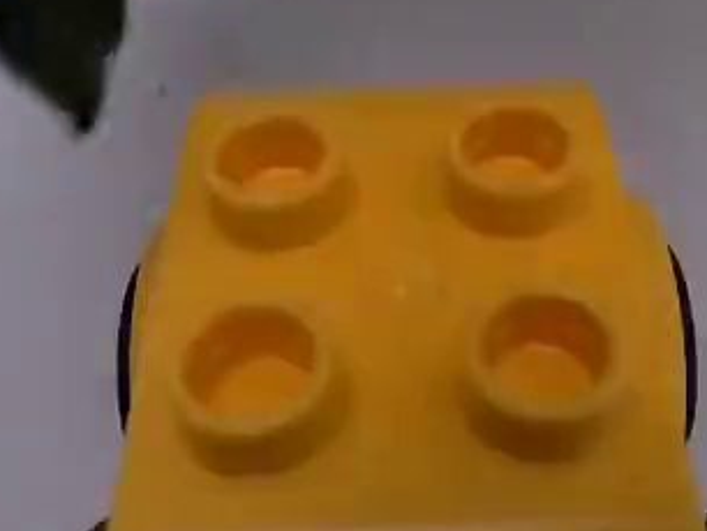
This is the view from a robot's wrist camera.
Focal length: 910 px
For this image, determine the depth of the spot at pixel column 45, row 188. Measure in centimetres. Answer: 14.8 centimetres.
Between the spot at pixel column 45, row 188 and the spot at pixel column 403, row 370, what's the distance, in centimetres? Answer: 9.2 centimetres.
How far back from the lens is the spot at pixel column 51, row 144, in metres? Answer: 0.154 metres.
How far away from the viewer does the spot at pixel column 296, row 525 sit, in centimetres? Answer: 6.8 centimetres.
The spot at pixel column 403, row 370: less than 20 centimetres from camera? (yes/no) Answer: Yes.
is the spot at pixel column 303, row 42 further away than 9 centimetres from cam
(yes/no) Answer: Yes.
